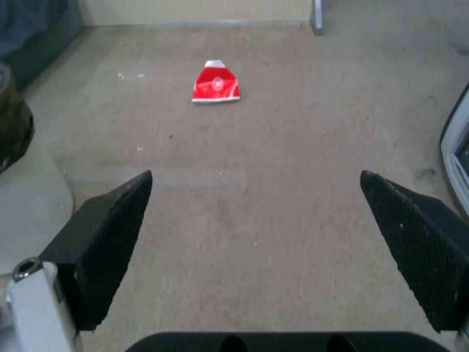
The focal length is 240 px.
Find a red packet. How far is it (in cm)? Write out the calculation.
Pixel: (216, 83)
Endpoints: (195, 81), (238, 81)
Apparent size = 238 − 195 = 43 px
True size ≈ 15.0 cm
Distance = focal length × true size ÷ apparent size = 240 × 15.0 ÷ 43 = 83.7 cm
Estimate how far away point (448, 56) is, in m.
0.893
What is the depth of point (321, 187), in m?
0.573
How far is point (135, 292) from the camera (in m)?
0.455
